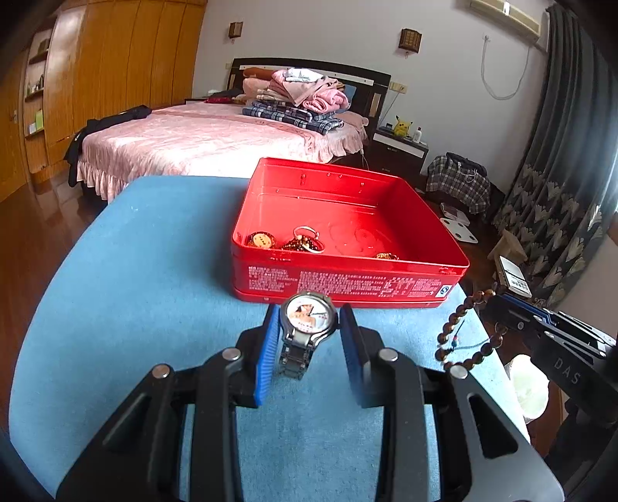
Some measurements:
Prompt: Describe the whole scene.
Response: In a bedroom, a gripper holds a silver wristwatch in front of an open red tin on a blue tabletop, while a second gripper on the right holds a string of brown beads. A few small gold-colored items lie inside the tin. Behind the table are a bed with pink bedding and a pile of folded fabrics, wooden paneling on the left and dark patterned curtains on the right.

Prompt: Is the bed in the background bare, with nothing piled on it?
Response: No, folded fabrics are piled on it.

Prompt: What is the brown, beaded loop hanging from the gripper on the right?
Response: A beaded bracelet

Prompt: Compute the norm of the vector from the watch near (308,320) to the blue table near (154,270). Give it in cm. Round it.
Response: 20 centimeters

